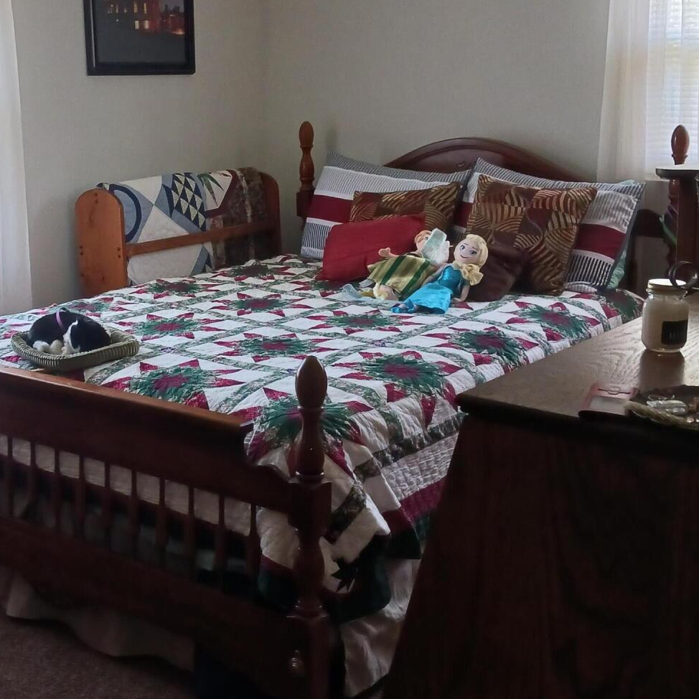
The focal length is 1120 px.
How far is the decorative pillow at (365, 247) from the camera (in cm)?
391.8
